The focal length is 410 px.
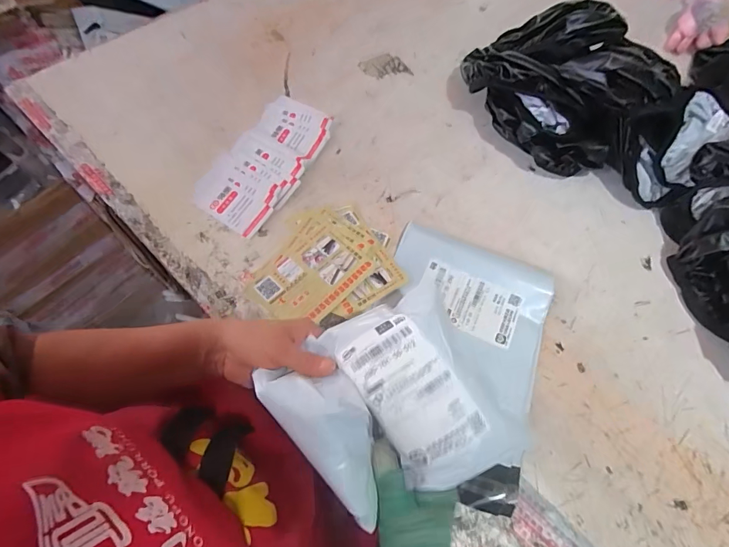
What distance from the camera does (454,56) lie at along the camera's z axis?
692 mm

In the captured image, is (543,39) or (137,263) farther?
(137,263)

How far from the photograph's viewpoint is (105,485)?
0.915 ft

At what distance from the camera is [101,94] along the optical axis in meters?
0.604

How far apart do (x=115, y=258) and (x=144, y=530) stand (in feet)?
2.903

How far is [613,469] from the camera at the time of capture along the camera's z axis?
0.447m

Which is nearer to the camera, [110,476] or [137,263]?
[110,476]

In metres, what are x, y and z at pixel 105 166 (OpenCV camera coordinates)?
(-0.360, -0.148, 0.568)

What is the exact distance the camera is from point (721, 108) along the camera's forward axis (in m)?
0.593

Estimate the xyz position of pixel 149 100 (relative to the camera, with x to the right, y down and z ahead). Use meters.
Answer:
(-0.315, -0.254, 0.598)

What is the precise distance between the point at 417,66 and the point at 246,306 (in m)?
0.486

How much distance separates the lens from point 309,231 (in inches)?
21.62

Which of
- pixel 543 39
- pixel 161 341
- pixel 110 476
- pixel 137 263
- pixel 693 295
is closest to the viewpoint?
pixel 110 476

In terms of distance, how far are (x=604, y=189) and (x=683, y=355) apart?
0.250 m

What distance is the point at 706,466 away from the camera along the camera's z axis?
1.490ft

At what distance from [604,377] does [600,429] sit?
6.2cm

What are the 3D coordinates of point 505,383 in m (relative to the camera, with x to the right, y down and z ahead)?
(0.164, 0.128, 0.476)

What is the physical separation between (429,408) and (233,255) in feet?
1.056

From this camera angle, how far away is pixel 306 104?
2.075ft

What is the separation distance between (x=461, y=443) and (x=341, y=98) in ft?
1.730

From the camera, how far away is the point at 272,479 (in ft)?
1.657

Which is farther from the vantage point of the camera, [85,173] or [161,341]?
[85,173]

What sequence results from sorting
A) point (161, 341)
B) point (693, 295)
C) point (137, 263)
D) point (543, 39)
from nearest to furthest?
point (161, 341), point (693, 295), point (543, 39), point (137, 263)
